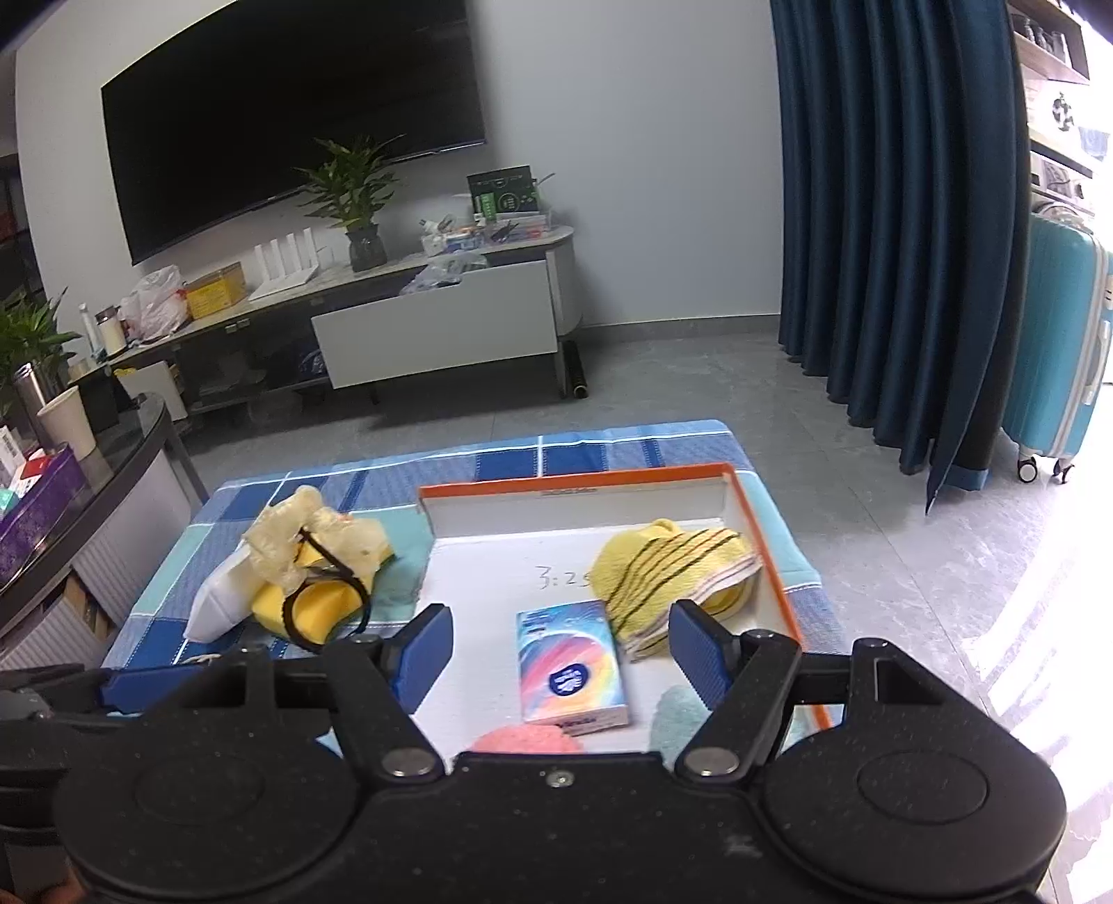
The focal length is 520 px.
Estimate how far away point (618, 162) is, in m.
1.355
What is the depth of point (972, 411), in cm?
69.2
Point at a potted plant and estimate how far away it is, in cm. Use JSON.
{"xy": [349, 186], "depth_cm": 116.4}
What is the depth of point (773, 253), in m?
1.502
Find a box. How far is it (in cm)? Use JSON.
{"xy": [570, 682], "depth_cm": 25.3}
